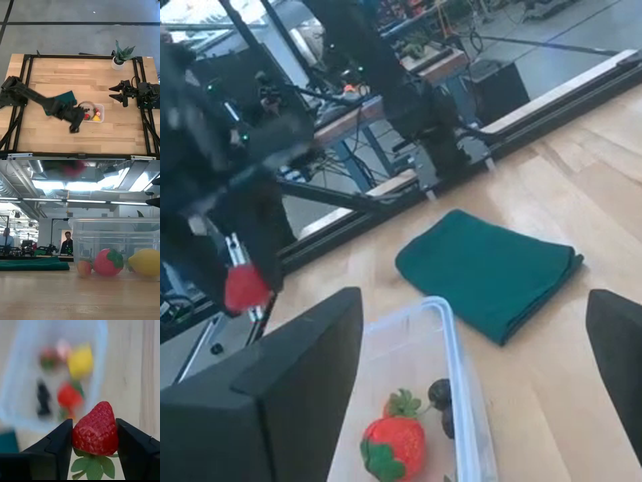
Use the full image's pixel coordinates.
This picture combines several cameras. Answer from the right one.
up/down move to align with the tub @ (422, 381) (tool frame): 8 inches down
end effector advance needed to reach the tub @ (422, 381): 8 inches
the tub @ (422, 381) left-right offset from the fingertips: 1 inch to the left
